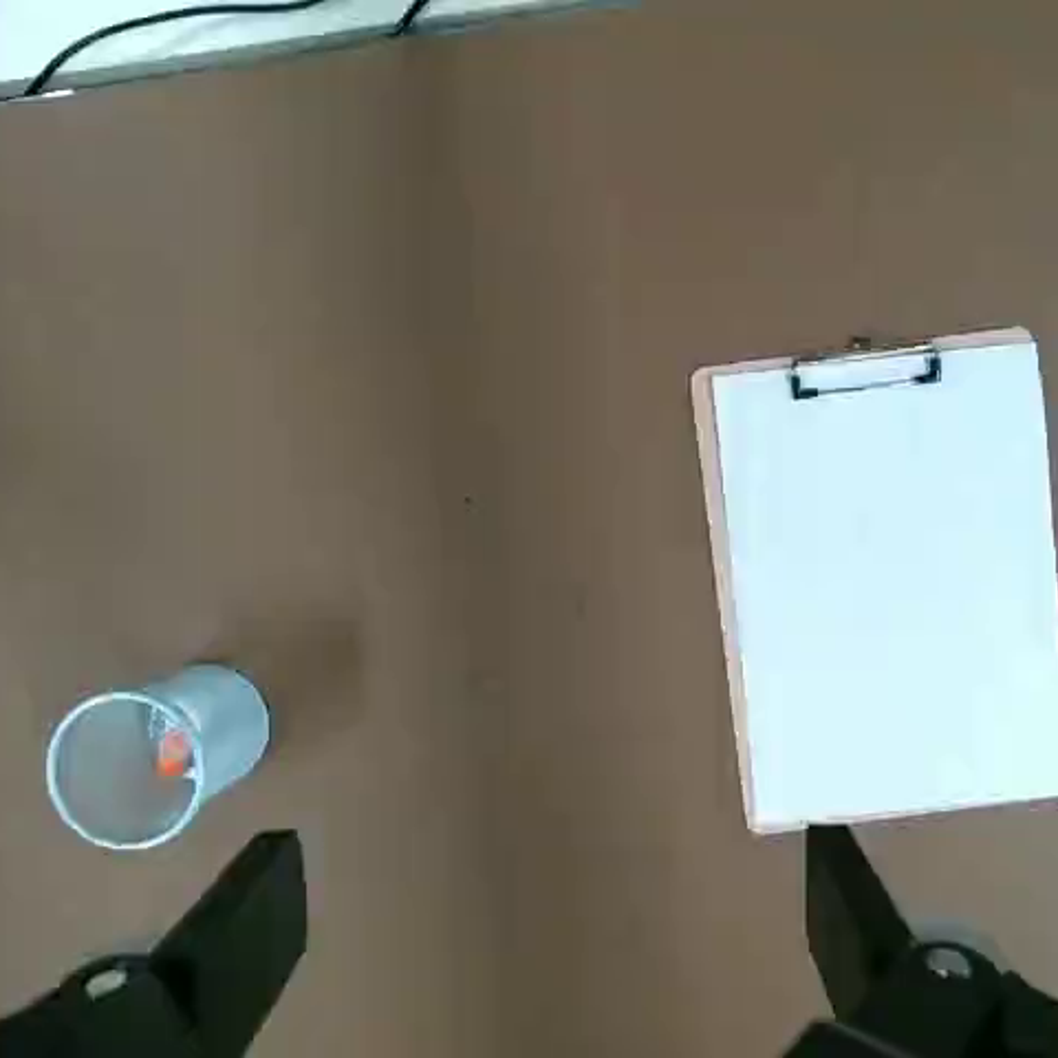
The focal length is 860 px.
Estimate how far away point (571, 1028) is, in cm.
57.5
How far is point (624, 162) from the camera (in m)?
0.56
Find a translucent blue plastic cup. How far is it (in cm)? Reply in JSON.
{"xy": [150, 759], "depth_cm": 53.8}
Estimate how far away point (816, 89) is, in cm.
55.3
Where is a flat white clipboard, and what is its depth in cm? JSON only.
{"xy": [893, 578], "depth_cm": 56.2}
